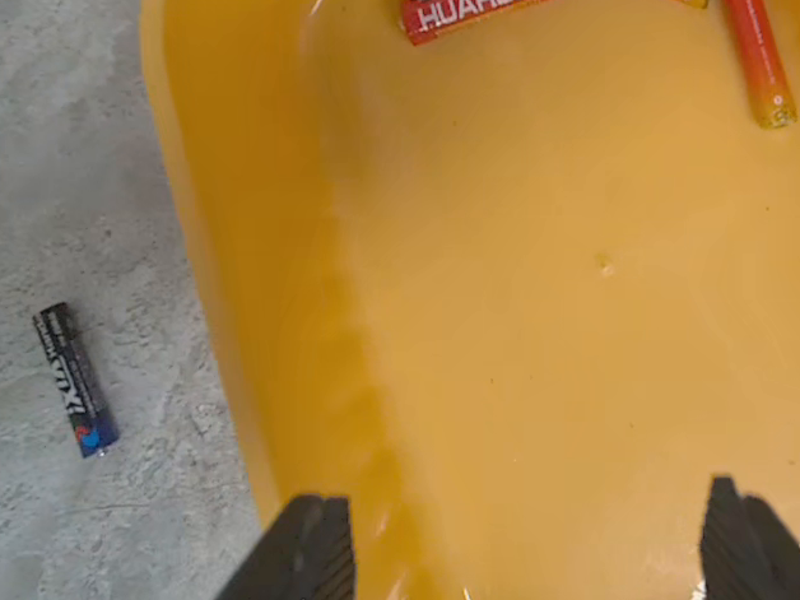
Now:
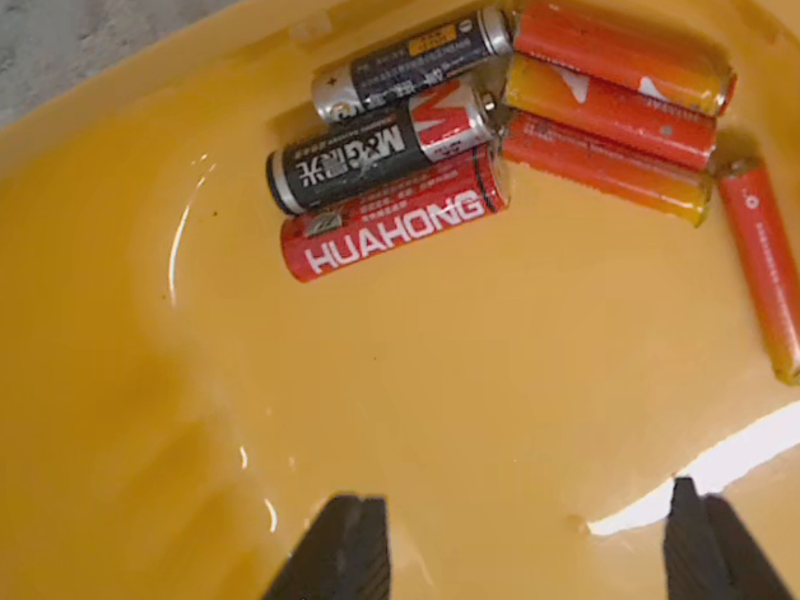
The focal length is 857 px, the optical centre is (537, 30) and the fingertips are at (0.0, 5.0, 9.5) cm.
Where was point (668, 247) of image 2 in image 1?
[680, 23]
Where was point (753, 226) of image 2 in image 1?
[745, 4]
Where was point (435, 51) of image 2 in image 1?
out of view
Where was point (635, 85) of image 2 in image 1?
out of view
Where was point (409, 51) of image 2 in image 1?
out of view
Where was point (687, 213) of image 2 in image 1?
[693, 1]
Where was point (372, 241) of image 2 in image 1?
[468, 4]
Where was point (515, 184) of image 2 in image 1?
out of view
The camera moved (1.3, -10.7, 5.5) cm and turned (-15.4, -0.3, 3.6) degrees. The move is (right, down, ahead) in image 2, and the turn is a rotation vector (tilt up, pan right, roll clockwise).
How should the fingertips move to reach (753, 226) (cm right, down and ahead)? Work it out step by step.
Same point in image 1: (745, 4)
Lens distortion: small
Corrected for the turn = (745, 4) rotated by (15.4, 0.3, -3.6) degrees = (750, -249)
Disparity in y = -249 - 226 = -475 px
Pixels from centre = -249 - 30 = -279 px
Depth = (focal length × move down - pixels from centre × move ahead) / disparity = (857 × (-10.7) - (-279) × 5.5) / (-475) = (-9169.9 - (-1534.5)) / (-475) = -7635.4 / (-475) = 16.1 cm
Right of the camera ≈ 4.1 cm
Down from the camera ≈ 3.4 cm
From the fingertips = (right, down, depth) - fingertips = (4.1, 3.4, 16.1) - (0.0, 5.0, 9.5) = (4.1, -1.6, 6.6) cm
Would closing now pinch that exact spot? no
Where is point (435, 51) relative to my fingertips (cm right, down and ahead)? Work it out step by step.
Same point in image 1: out of view, so can't triangulate
Estimated depth ≈ 17.1 cm
Right of the camera = (x - centre x) × depth / focal length = (435 - 537) × 17.1 / 857 = -2.0 cm
Down from the camera = (y - centre y) × depth / focal length = (51 - 30) × 17.1 / 857 = 0.4 cm
From the fingertips = (right, down, depth) - fingertips = (-2.0, 0.4, 17.1) - (0.0, 5.0, 9.5) = (-2.0, -4.6, 7.6) cm
Would closing now pinch that exact spot? no
